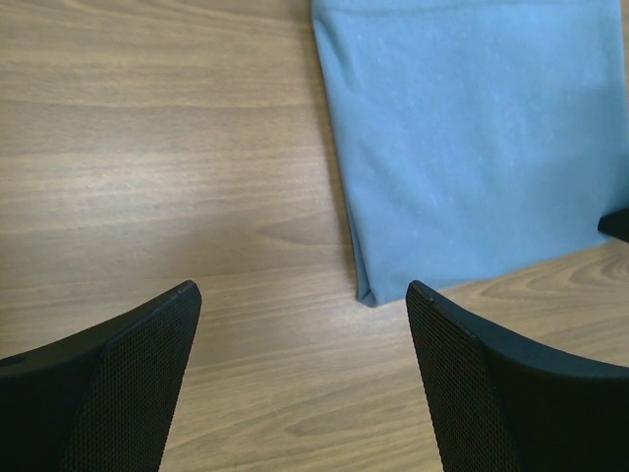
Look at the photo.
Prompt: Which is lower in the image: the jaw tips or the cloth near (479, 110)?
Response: the jaw tips

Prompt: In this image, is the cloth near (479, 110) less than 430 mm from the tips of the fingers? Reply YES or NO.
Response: YES

